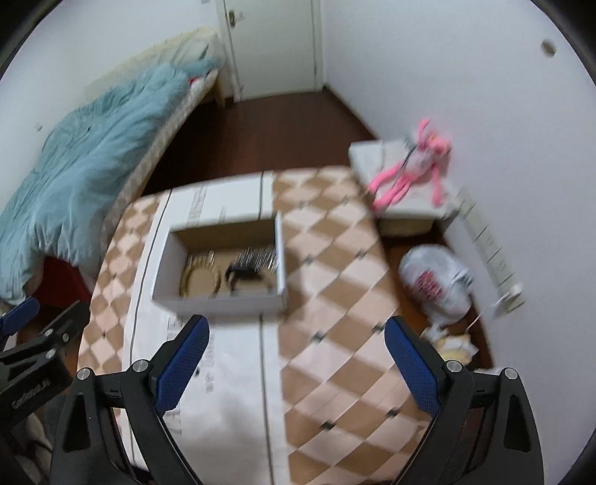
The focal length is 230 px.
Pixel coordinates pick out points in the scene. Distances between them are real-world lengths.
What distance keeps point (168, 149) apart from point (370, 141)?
1520mm

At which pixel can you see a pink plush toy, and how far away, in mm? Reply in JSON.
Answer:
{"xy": [414, 164], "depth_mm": 727}

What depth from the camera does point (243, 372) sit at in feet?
0.880

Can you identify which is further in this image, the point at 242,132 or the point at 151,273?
the point at 242,132

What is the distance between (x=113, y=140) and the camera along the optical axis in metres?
0.505

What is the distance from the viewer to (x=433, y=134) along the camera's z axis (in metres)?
0.632

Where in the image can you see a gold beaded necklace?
(199,274)

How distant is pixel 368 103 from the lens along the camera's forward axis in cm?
117.0

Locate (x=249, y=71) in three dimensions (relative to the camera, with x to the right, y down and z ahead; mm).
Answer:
(-461, -1793, 1696)

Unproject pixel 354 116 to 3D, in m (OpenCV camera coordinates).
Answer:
(0.445, -1.034, 1.477)

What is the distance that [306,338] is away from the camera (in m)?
0.290

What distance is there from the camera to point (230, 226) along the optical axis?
33.0 cm

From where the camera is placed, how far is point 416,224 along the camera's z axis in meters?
0.774

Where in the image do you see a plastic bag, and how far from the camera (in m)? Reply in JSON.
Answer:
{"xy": [436, 284], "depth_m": 0.581}

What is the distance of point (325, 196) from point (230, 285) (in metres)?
0.241

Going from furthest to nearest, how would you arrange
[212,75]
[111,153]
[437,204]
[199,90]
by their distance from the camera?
[212,75] → [199,90] → [437,204] → [111,153]

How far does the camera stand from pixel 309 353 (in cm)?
27.9

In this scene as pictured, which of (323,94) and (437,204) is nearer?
(437,204)

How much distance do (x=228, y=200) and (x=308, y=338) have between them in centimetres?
31.1

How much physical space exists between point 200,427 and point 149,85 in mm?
1680
